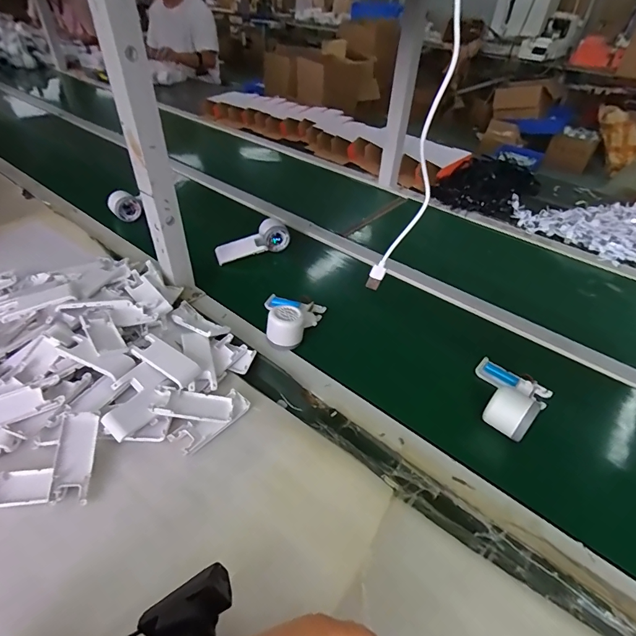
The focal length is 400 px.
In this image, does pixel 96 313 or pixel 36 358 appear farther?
pixel 96 313

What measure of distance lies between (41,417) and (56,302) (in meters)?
0.183

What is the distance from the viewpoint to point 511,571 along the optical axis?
0.409 metres

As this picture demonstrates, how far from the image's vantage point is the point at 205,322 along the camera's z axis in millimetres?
630

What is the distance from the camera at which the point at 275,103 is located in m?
1.525

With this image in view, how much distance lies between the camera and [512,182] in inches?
46.11

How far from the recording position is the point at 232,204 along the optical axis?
78.4cm

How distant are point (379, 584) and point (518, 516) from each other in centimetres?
17.8

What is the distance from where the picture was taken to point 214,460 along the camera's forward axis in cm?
48.3

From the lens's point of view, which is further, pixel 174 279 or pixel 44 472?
pixel 174 279

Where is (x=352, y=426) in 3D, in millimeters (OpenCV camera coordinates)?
(47, 147, 534)

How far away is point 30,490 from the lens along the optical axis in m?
0.436

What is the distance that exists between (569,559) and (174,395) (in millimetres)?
489

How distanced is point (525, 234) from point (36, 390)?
1036 millimetres

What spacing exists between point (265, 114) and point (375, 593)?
150.0 centimetres

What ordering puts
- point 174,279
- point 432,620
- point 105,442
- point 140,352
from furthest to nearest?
point 174,279, point 140,352, point 105,442, point 432,620

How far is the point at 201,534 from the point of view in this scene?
1.447 feet

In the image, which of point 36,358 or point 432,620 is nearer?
point 432,620

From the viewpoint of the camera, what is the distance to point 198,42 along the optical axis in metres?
2.347

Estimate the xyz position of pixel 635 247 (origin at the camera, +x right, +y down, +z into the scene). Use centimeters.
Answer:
(71.2, -15.7, 88.7)

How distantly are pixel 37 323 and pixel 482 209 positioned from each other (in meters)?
1.002

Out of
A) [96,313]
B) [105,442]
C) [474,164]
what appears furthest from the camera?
[474,164]

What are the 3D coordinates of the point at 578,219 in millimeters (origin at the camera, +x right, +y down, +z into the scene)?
(610, -231, 927)
